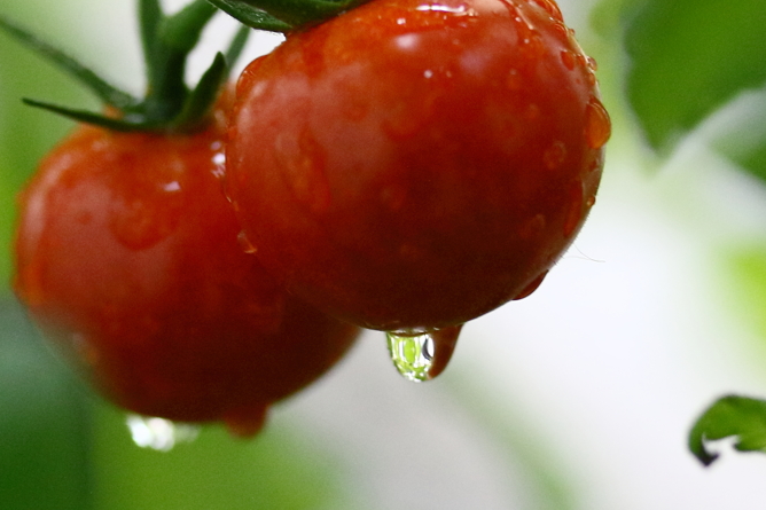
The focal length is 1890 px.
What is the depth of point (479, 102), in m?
0.137
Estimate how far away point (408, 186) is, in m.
0.138
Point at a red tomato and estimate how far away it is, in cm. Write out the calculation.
Pixel: (417, 150)
Endpoints: (255, 245), (586, 59)
Span in pixels = √((586 − 255)² + (245 − 59)²) = 380 px
Physical span ≈ 2.8 cm
Distance from the camera = focal length × physical span / span in pixels = 1890 × 2.8 / 380 = 13.9 cm
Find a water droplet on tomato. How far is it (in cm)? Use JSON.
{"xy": [422, 351], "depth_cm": 16.1}
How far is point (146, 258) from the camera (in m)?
0.167
